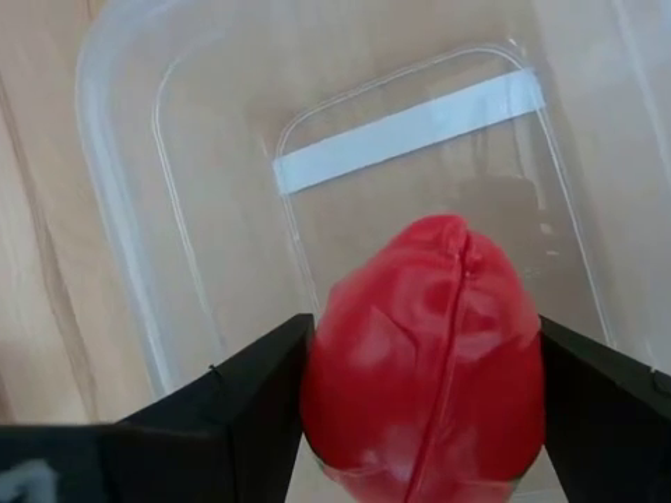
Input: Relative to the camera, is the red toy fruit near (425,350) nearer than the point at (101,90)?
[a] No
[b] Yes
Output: b
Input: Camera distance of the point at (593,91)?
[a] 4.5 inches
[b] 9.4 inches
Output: a
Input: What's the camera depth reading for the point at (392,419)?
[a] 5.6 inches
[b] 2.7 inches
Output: b
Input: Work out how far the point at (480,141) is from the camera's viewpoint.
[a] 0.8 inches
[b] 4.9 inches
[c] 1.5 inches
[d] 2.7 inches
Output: b
